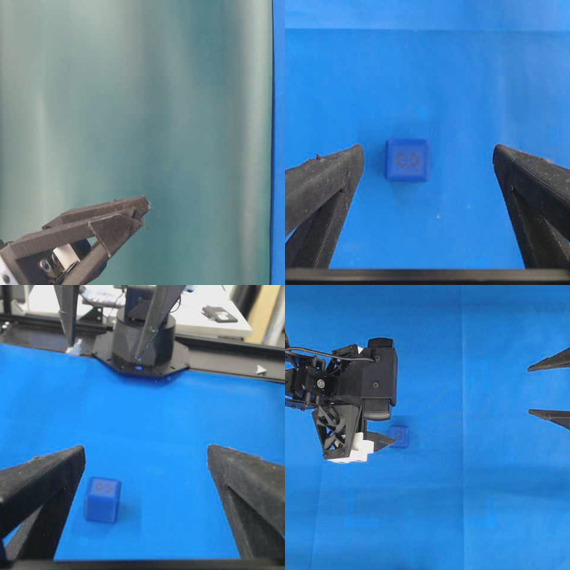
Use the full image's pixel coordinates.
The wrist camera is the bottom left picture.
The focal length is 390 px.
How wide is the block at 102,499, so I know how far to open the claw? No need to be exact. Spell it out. Four centimetres.
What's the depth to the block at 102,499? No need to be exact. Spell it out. Forty-four centimetres.
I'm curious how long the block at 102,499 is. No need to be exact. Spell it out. Five centimetres.
